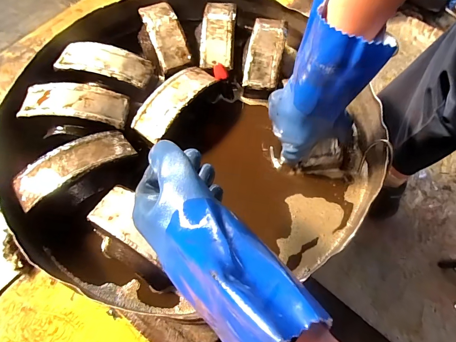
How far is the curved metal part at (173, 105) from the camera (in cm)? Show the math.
Opposite edges: (202, 69), (139, 134)
Real span: about 14.7 cm
Span in the image = sqrt((202 - 139)^2 + (134 - 69)^2) = 91 px
Focal length: about 310 px
Distance from the camera = focal length * real span / span in the image = 310 * 14.7 / 91 = 50.1 cm
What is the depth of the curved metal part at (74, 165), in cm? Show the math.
Opposite edges: (15, 194), (124, 137)
Real span: about 17.3 cm
Span in the image = sqrt((124 - 15)^2 + (194 - 137)^2) = 123 px
Distance from the camera = focal length * real span / span in the image = 310 * 17.3 / 123 = 43.6 cm
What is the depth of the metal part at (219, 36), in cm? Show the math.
Opposite edges: (216, 2), (212, 68)
Real span: about 12.1 cm
Span in the image = sqrt((216 - 212)^2 + (68 - 2)^2) = 66 px
Distance from the camera = focal length * real span / span in the image = 310 * 12.1 / 66 = 56.8 cm
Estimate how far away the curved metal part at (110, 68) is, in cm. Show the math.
Opposite edges: (61, 53), (155, 74)
Real span: about 16.4 cm
Span in the image = sqrt((155 - 61)^2 + (74 - 53)^2) = 96 px
Distance from the camera = focal length * real span / span in the image = 310 * 16.4 / 96 = 53.0 cm
